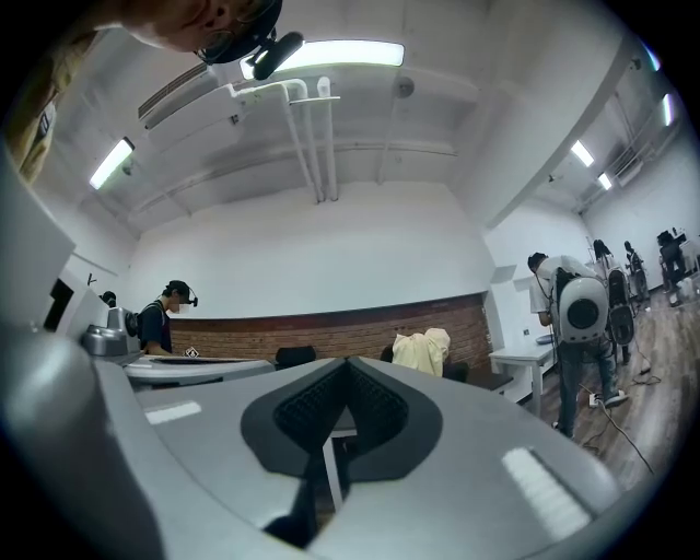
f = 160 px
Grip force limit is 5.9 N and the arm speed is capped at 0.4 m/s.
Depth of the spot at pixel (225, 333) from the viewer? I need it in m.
1.62 m.

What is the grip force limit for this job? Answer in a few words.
5.9 N

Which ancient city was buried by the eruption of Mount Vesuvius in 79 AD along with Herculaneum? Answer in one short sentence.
The city was Pompeii.

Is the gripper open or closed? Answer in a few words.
It looks slightly open.

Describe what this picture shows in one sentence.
A wide fisheye view past a grey and black gripper shows a white-walled room with a low brick section, a pale yellow cloth, and several people standing around, some wearing bulky backpack-like gear.

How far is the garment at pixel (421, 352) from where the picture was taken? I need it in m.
0.57 m.

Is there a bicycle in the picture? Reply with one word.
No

